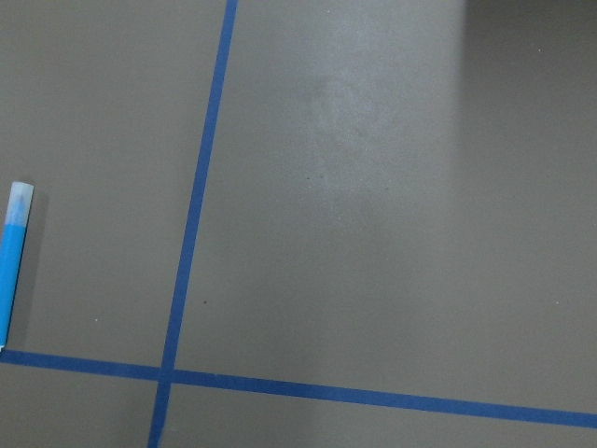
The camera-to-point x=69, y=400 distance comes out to 323 millimeters.
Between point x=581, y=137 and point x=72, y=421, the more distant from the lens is point x=581, y=137.
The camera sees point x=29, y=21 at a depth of 392 millimeters.
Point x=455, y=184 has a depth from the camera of 362 millimeters.
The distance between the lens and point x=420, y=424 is 322 millimeters.
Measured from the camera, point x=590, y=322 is 339 millimeters away.
